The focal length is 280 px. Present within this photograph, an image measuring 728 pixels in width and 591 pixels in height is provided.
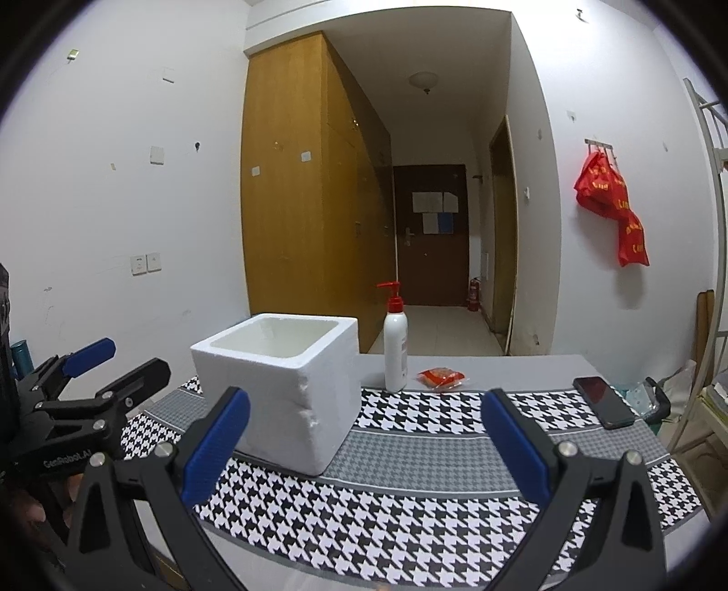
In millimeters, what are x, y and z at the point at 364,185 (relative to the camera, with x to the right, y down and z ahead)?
(1, -1107, 2319)

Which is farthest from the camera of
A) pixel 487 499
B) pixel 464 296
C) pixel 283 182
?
pixel 464 296

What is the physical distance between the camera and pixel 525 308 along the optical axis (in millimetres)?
1725

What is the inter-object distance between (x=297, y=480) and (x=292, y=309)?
1.465 meters

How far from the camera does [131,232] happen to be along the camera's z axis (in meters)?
0.873

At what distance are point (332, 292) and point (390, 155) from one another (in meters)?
2.803

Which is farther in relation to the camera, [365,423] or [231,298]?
[231,298]

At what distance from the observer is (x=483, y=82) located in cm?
178.7

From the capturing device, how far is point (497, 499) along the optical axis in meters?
0.238

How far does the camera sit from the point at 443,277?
386.7 cm

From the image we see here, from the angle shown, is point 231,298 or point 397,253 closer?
point 231,298

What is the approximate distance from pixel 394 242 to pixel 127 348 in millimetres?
3482

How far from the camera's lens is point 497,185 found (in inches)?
94.40

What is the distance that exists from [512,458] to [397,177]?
4.115 meters

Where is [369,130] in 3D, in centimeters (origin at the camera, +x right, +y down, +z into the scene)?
(4.7, -180.3, 239.4)

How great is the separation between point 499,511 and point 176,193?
1.627m

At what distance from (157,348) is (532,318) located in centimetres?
214.1

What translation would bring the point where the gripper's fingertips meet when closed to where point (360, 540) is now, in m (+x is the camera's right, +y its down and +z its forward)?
(-0.005, 0.197, 0.082)

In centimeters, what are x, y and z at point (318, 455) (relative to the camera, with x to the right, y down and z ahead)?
(-5.5, 17.3, 29.6)

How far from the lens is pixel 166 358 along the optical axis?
1.103m

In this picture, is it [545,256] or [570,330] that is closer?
[570,330]

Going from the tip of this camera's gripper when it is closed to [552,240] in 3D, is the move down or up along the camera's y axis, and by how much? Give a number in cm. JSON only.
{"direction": "up", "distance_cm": 40.6}

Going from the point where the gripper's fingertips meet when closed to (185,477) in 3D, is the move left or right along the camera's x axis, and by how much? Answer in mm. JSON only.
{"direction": "left", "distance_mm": 52}

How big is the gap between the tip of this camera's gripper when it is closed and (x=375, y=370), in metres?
0.473

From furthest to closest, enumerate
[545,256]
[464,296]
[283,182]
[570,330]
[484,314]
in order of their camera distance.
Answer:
[464,296]
[484,314]
[283,182]
[545,256]
[570,330]

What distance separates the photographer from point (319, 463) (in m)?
0.298

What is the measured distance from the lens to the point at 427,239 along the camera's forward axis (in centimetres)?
379.9
